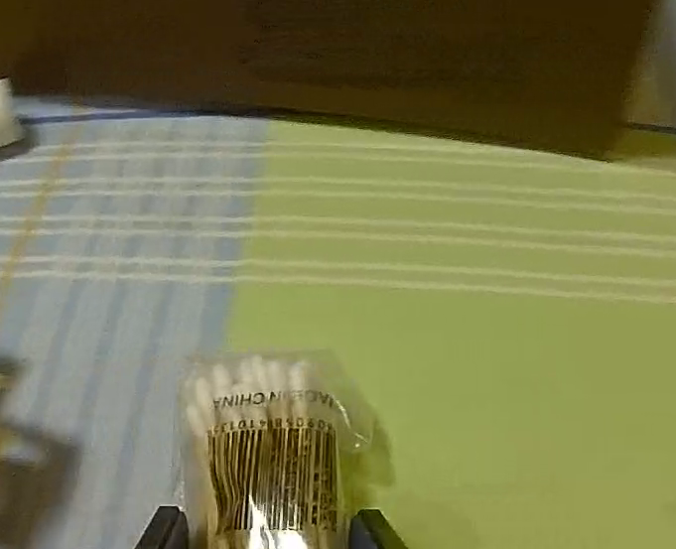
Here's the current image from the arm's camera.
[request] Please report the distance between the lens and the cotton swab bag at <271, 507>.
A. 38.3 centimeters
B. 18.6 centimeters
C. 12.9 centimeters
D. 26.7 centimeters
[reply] C.
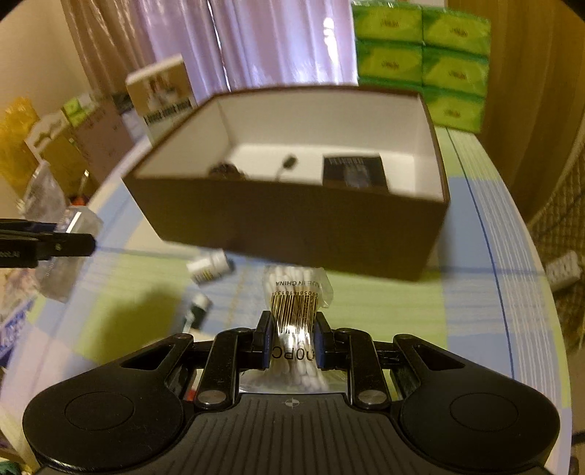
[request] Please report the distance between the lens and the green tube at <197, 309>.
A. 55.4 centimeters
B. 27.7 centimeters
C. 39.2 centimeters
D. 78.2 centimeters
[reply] B.
